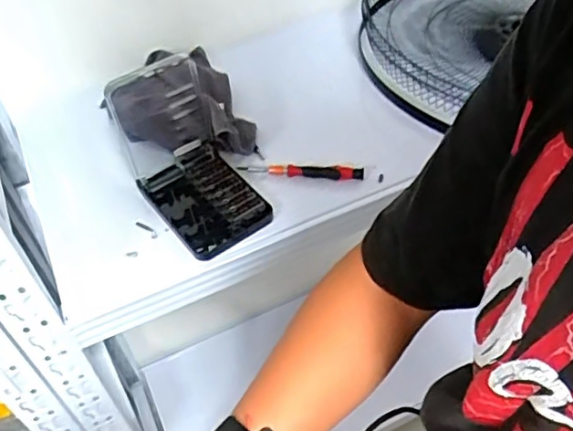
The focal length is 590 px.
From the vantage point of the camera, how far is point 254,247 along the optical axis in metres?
0.695

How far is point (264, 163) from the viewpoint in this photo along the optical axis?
2.562 ft

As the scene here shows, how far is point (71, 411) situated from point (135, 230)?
0.250 metres

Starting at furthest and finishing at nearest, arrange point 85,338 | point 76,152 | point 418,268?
point 76,152 > point 85,338 > point 418,268

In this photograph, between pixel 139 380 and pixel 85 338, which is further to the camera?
pixel 139 380

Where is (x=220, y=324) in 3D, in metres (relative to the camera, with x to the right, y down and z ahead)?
(-0.164, 0.270, 1.466)

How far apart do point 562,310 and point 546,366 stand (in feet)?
0.078

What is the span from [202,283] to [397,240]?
0.332 m

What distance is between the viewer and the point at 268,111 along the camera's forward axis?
917 millimetres

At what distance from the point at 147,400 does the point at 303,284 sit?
472 millimetres

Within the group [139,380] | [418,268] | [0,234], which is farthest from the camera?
[139,380]

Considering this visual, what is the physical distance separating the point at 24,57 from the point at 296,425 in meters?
1.161

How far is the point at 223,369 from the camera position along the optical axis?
1.509 m

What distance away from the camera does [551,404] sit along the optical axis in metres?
0.252

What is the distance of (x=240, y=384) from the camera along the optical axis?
1.528 meters

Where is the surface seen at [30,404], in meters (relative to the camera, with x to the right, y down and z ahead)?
(-0.310, 0.228, 0.717)

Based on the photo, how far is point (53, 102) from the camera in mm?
878

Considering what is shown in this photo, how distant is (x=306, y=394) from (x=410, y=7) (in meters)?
0.736

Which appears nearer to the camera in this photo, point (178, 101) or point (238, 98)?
point (178, 101)

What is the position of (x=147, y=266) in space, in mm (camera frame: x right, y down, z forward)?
(-161, 59, 683)

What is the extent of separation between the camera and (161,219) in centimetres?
72.2

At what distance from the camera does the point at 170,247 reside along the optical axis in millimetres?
698

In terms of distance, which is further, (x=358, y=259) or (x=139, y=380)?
(x=139, y=380)
